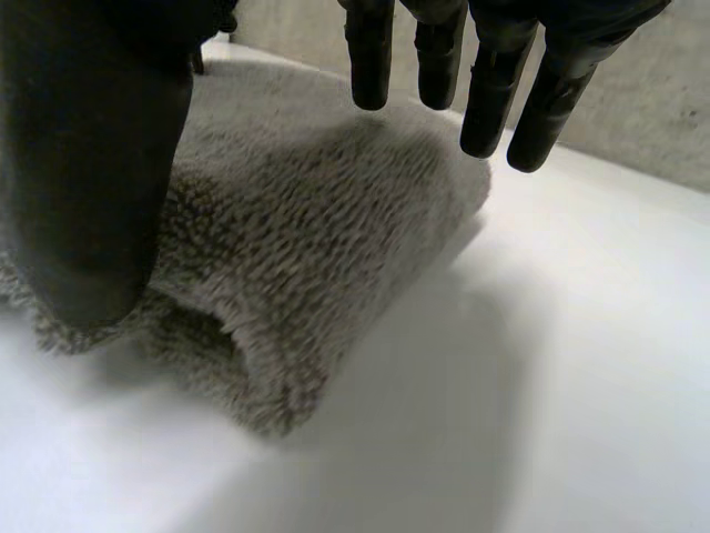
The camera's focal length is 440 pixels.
Distance from the surface at (701, 223) to the surface at (658, 29)? Roughly is fine.
25cm.
the surface at (369, 464) further than 10cm from cam
Yes.
How much distance separates the camera from the surface at (592, 308)? Roughly is fine.
21cm.
Distance between the surface at (89, 515) and the surface at (639, 123) please
Roughly is fine.
63cm.
Which is at a greater distance from the camera, the surface at (701, 223) or the surface at (658, 29)?
The surface at (658, 29).
Check which of the surface at (89, 515) and the surface at (639, 123) is farther from the camera.
The surface at (639, 123).
Find the depth of the surface at (144, 464). Roughly is fine.
13cm.
